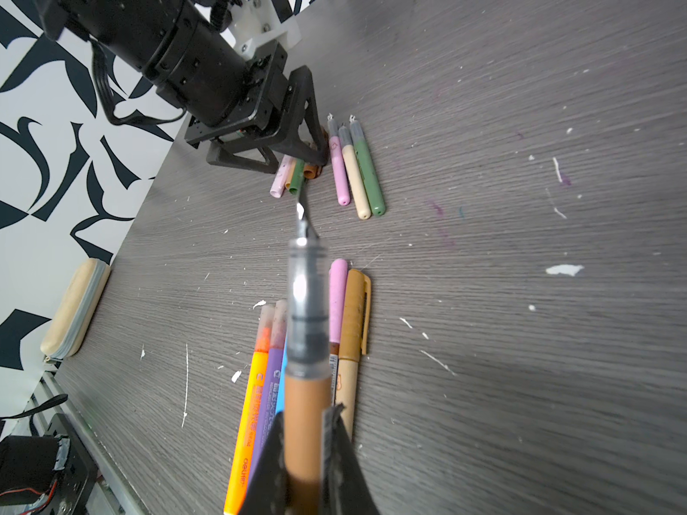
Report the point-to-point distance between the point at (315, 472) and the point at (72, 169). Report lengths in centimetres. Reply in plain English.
79.2 centimeters
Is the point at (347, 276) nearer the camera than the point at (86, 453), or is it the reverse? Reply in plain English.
That would be the point at (347, 276).
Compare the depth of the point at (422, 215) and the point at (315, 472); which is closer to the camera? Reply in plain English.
I'd say the point at (315, 472).
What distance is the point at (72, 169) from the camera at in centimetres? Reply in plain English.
Somewhere near 55.8 centimeters.
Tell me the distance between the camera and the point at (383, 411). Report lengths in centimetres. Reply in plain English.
16.1 centimeters, roughly.
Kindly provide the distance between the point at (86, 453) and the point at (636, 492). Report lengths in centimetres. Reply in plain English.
Best guess: 46.7 centimeters.
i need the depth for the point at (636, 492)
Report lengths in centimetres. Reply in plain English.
Around 11.3 centimeters.
